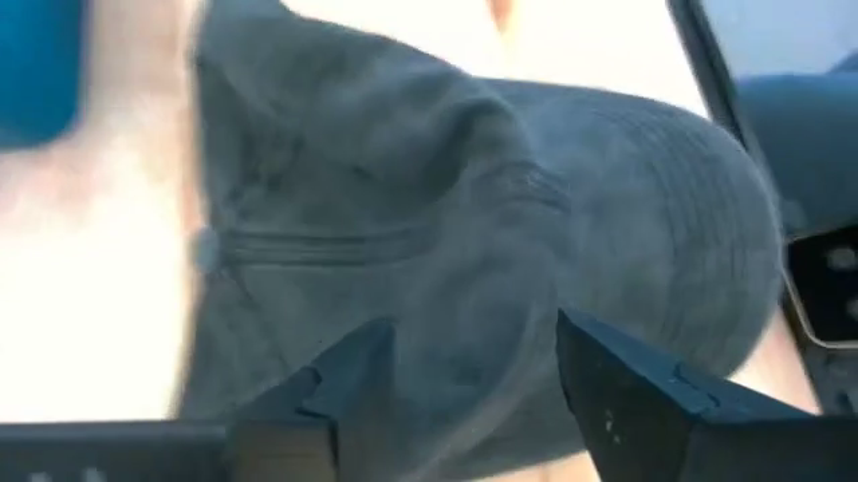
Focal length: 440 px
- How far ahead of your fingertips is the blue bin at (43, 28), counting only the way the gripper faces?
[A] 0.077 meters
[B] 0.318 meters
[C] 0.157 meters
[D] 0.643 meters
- [A] 0.077 meters
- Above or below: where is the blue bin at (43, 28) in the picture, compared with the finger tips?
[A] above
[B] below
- [A] above
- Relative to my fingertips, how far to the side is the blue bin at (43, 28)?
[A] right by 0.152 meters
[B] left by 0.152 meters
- [B] left by 0.152 meters
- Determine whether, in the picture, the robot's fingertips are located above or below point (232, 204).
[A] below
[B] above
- [A] below
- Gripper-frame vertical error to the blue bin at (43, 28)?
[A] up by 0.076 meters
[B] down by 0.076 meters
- [A] up by 0.076 meters
